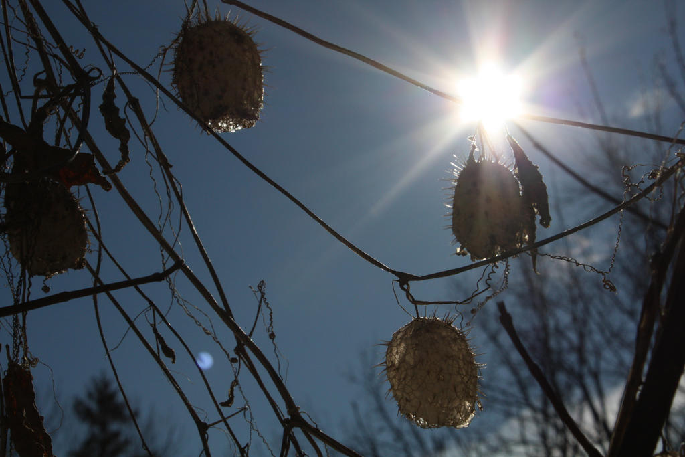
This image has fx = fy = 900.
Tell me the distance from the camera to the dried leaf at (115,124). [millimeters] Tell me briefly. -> Depth: 370 millimetres.
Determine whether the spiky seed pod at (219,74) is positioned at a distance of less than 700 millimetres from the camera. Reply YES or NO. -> YES
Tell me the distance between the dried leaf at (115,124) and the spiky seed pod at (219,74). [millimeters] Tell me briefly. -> About 49 millimetres.
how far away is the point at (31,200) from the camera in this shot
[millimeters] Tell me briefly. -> It's about 366 millimetres away.
